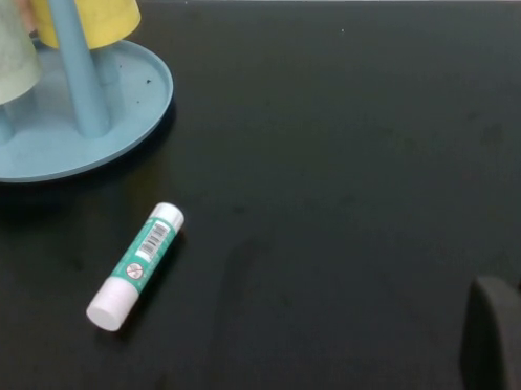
What's the grasp width for the glue stick at pixel <110, 306>?
a. 0.02 metres
b. 0.04 metres
c. 0.19 metres
d. 0.09 metres
a

What's the end-to-end length of the glue stick at pixel <110, 306>?
a. 0.08 metres
b. 0.04 metres
c. 0.06 metres
d. 0.12 metres
a

distance camera the glue stick at pixel <110, 306>
a. 0.23 metres
b. 0.16 metres
c. 0.48 metres
d. 0.33 metres
d

